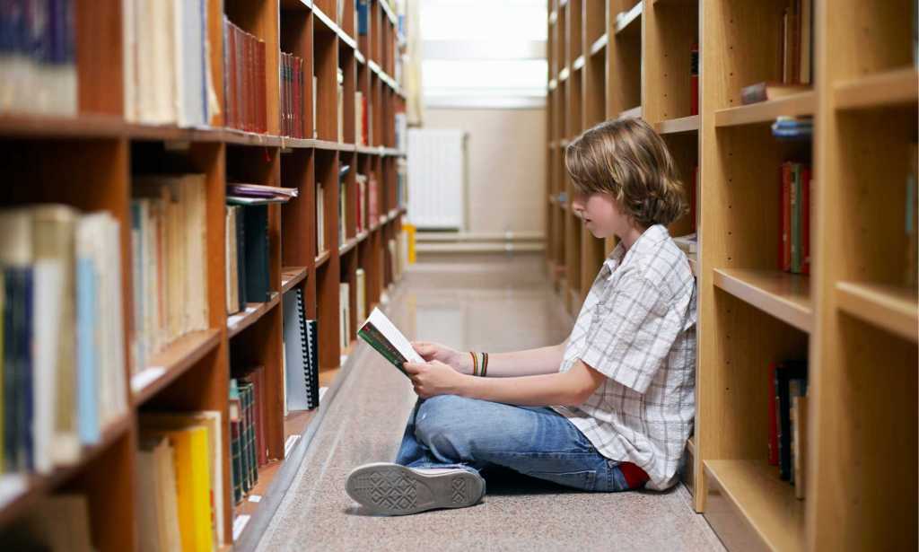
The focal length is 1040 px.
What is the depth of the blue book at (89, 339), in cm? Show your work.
Edge pixels: (87, 257), (89, 445)
Physical span ≈ 20.8 cm
Span in pixels = √((89 - 87)² + (445 - 257)²) = 188 px
Depth = focal length · physical span / span in pixels = 1040 · 20.8 / 188 = 115.1 cm
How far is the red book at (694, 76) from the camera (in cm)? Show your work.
Edge pixels: (694, 46), (694, 115)
Physical span ≈ 17.5 cm
Span in pixels = 115 - 46 = 69 px
Depth = focal length · physical span / span in pixels = 1040 · 17.5 / 69 = 263.8 cm
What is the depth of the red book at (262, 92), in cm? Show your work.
Edge pixels: (261, 41), (263, 132)
Physical span ≈ 20.8 cm
Span in pixels = √((263 - 261)² + (132 - 41)²) = 91 px
Depth = focal length · physical span / span in pixels = 1040 · 20.8 / 91 = 237.7 cm
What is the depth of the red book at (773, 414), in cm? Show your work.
Edge pixels: (773, 362), (773, 465)
Physical span ≈ 21.1 cm
Span in pixels = 465 - 362 = 103 px
Depth = focal length · physical span / span in pixels = 1040 · 21.1 / 103 = 213.0 cm
